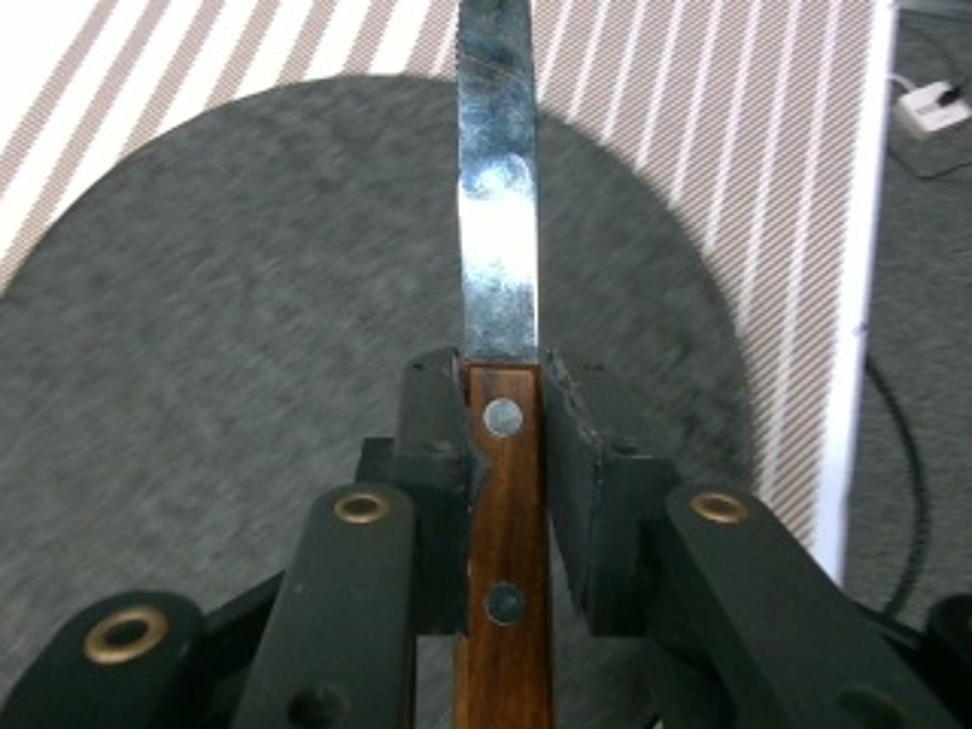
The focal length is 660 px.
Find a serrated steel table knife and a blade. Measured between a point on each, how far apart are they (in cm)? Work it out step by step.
Serrated steel table knife: pixel (505, 645), depth ≈ 8.3 cm
Blade: pixel (496, 65), depth ≈ 10.0 cm
Difference across the image ≈ 8.1 cm
Depth difference = 10.0 - 8.3 = 1.7 cm
Total distance = √(difference across the image² + depth difference²) = √(8.1² + 1.7²) = 8.3 cm
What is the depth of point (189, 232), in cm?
20.0
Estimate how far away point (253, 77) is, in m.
0.239
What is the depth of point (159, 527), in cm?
17.2
